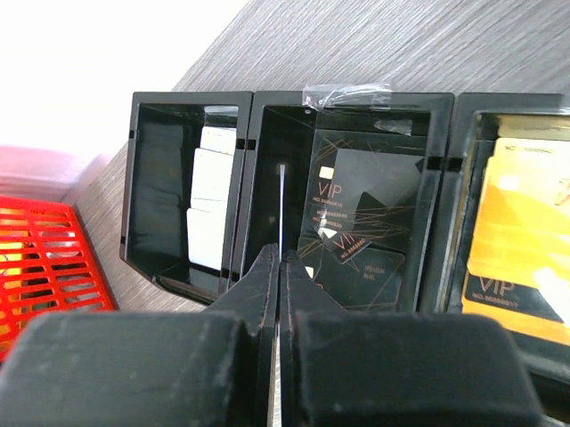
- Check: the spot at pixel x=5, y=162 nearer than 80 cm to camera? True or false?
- True.
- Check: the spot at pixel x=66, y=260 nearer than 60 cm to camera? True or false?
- True.
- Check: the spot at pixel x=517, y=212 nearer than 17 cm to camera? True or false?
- False.
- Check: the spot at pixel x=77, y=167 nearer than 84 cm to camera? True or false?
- True.
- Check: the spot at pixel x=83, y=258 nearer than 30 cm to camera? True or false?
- False.
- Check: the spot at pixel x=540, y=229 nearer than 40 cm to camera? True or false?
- True.
